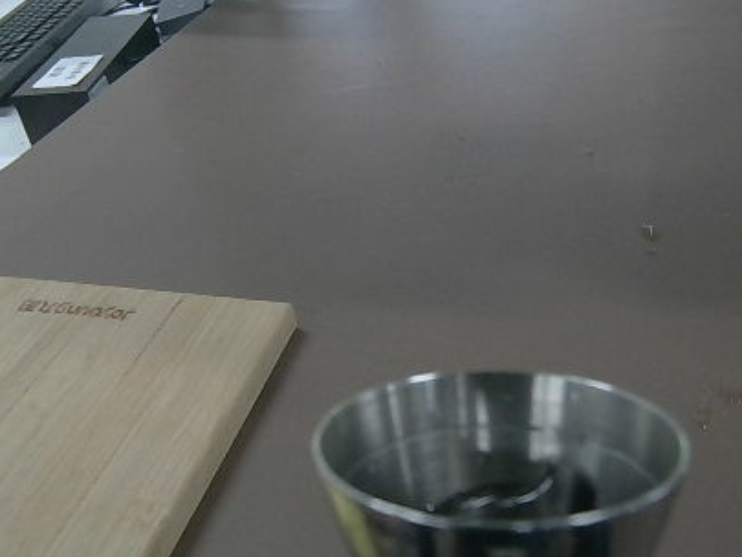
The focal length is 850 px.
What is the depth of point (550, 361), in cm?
42.7
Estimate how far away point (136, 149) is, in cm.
66.4
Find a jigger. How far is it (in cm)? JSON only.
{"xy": [501, 499], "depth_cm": 12.7}
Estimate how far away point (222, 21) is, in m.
0.89
